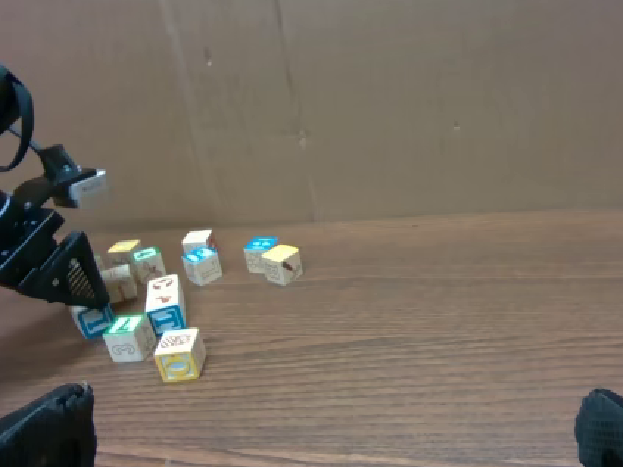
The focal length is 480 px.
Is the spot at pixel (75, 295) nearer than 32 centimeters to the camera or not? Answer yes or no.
No

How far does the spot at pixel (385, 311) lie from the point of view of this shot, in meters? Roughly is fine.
I'd say 0.44 meters.

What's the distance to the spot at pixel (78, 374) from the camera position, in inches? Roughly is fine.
The depth is 17 inches.

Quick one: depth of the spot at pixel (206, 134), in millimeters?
The depth is 642 millimeters.

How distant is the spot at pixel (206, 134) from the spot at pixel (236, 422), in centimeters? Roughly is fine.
Around 40 centimeters, point to point.

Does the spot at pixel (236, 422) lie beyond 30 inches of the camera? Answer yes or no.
No

